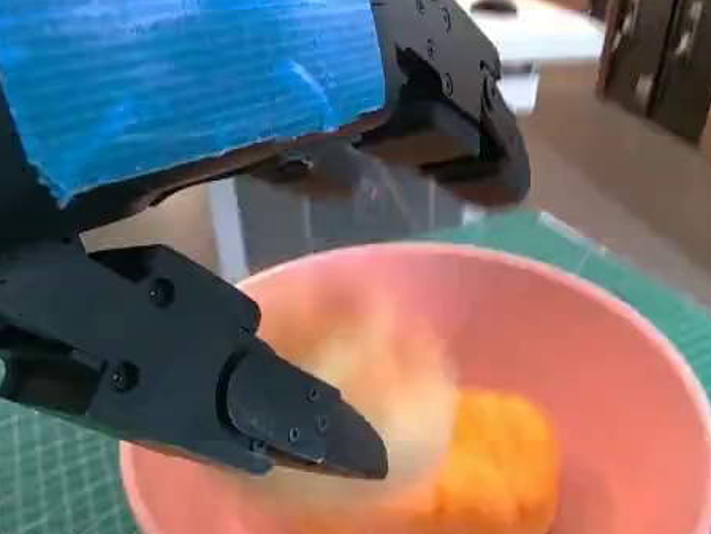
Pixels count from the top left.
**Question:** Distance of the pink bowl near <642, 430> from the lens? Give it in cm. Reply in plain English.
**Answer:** The distance from the camera to the pink bowl near <642, 430> is 21.6 centimeters.

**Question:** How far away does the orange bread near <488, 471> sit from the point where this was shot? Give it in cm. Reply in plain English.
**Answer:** From the viewpoint of this photo, the orange bread near <488, 471> is 21.5 centimeters away.

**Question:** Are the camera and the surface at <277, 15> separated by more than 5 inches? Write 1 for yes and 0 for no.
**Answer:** 0

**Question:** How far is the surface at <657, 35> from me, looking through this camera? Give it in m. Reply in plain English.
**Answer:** The depth of the surface at <657, 35> is 2.793 meters.

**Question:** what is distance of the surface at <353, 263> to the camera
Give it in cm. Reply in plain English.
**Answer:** In camera coordinates, the surface at <353, 263> has a depth of 27.7 centimeters.

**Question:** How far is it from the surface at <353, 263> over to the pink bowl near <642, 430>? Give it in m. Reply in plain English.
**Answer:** The distance of the surface at <353, 263> from the pink bowl near <642, 430> is about 0.135 meters.

